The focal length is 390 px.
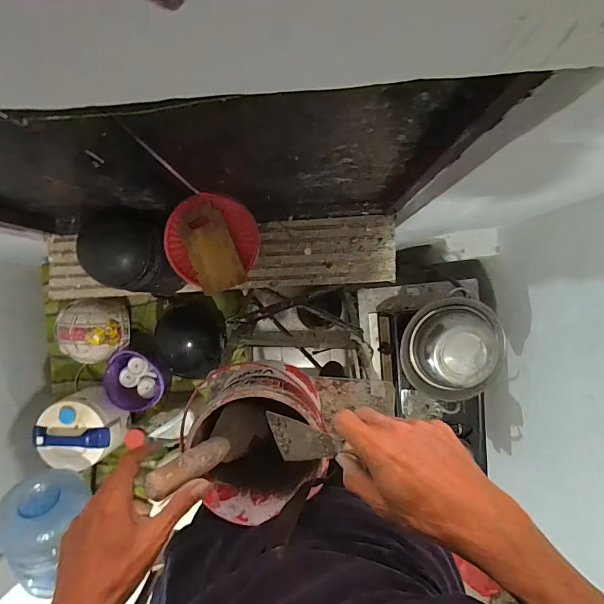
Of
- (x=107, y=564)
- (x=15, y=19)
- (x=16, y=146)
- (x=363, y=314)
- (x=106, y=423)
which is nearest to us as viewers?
(x=107, y=564)

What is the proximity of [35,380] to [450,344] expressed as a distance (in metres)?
1.91

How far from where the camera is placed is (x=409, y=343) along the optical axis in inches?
55.83

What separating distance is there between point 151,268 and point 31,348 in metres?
1.12

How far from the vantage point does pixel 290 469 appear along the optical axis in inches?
23.85

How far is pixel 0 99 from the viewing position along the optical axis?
424mm

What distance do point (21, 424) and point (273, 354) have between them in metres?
1.33

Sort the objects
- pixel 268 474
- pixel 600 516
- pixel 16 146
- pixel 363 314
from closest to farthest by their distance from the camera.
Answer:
pixel 268 474
pixel 16 146
pixel 600 516
pixel 363 314

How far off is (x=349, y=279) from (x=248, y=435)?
2.787ft

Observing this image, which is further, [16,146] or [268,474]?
[16,146]

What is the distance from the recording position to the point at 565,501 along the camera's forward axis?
4.199 feet

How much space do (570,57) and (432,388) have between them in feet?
3.96

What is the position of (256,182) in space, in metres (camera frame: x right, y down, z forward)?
(-0.117, -0.311, 1.020)

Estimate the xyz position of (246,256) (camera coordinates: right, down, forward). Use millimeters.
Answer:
(-158, -129, 1106)

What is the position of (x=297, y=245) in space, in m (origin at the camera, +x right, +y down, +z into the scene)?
(-0.017, -0.201, 1.377)

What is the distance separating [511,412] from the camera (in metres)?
1.56

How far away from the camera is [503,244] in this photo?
1.51m

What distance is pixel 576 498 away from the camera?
123.2 centimetres

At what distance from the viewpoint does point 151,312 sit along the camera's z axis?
1651 mm

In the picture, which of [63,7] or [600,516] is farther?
[600,516]

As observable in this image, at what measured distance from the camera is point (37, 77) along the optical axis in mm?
455

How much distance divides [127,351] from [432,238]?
127.6 cm

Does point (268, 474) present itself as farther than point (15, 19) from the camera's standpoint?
Yes
